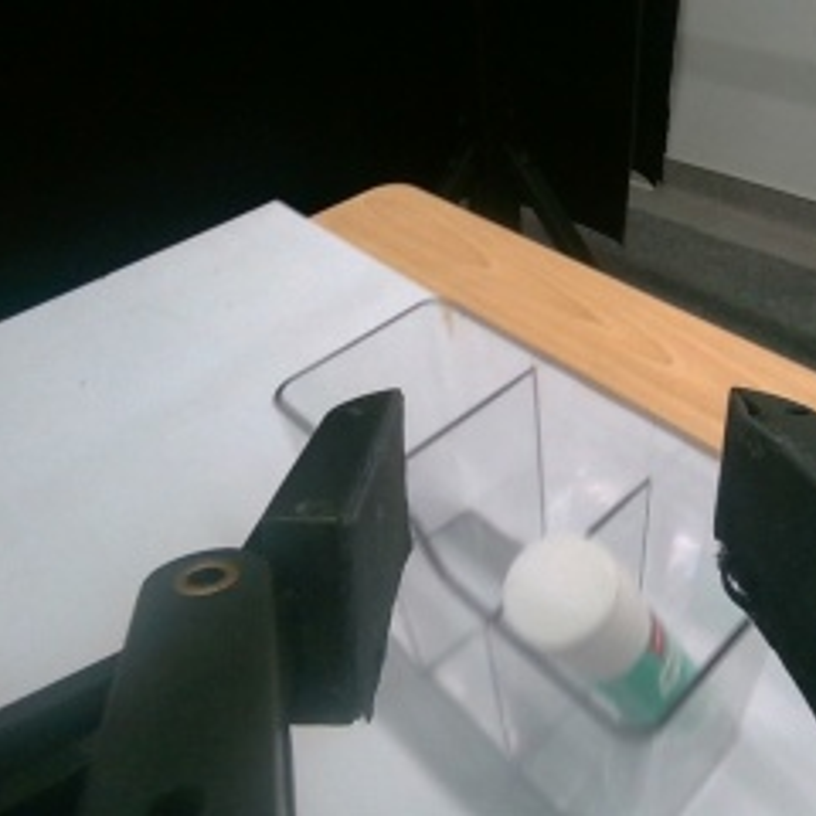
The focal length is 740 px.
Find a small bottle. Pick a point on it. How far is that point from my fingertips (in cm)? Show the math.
Where the fingertips would meet: pixel (557, 450), depth ≈ 11.2 cm
Small bottle: pixel (576, 613), depth ≈ 14.8 cm
Forward = object depth - fingertip depth = 14.8 - 11.2 = 3.6 cm
Right of the fingertips ≈ 0.7 cm
Down from the fingertips ≈ 3.5 cm
Distance = sqrt(forward^2 + right^2 + down^2) = sqrt(3.6^2 + 0.7^2 + 3.5^2) = 5.1 cm
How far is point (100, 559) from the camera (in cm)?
28.9
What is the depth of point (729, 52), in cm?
160.4
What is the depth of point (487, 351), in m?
0.214
